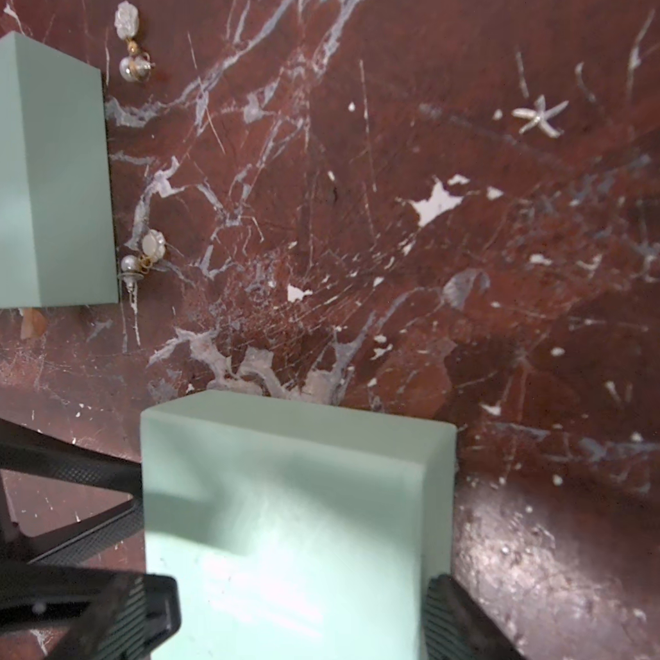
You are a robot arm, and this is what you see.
Prompt: Is the marble at column 628, row 293 positioned less than 4 cm from the arm's fingertips? (Y/N)
Response: N

